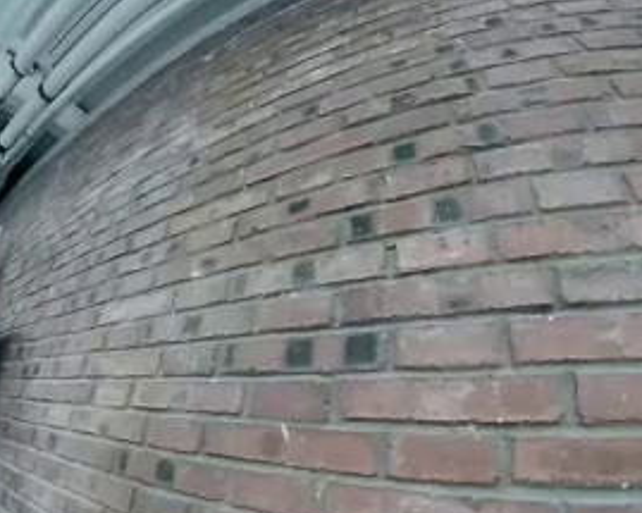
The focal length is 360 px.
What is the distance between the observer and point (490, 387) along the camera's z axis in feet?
1.16

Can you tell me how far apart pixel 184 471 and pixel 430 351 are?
0.36m

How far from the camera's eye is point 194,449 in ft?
1.38

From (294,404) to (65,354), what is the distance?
24.24 inches

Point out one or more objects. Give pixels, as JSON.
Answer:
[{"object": "red brick wall", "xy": [588, 294]}]

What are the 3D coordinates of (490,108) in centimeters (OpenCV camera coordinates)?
(25.1, -22.0, 54.3)

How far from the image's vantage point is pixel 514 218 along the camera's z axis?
44.4cm

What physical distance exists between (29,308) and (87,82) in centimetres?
97.2

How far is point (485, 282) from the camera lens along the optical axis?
41.3 centimetres

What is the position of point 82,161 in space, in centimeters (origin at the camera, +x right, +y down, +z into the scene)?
(-91.7, -43.8, 126.4)

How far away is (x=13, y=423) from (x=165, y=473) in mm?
623

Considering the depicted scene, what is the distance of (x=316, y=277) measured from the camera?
50.4 cm

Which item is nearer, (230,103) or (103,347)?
(103,347)

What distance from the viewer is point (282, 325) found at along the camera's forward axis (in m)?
0.48

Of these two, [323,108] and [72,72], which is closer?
[323,108]

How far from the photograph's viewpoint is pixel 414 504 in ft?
1.02

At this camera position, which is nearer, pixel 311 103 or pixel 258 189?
pixel 258 189

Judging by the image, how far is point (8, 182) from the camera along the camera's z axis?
1811 mm
